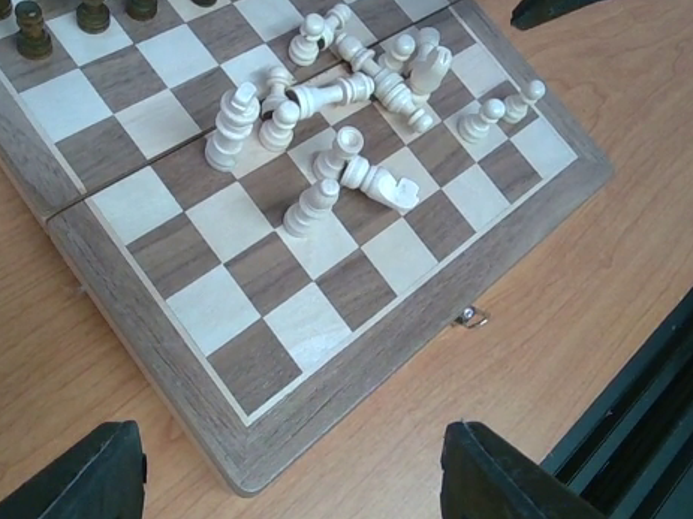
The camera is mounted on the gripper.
1. Of the point at (x=273, y=494) and the point at (x=44, y=482), is the latter farther from the camera?
No.
2. does the point at (x=168, y=355) sit further than 30 centimeters away from the lens
No.
3. In this image, is the point at (x=648, y=247) over 60 centimeters away from the camera?
No.
4. how far between the point at (x=273, y=494) and the point at (x=587, y=359)
[centimeters] Number only.
19.5
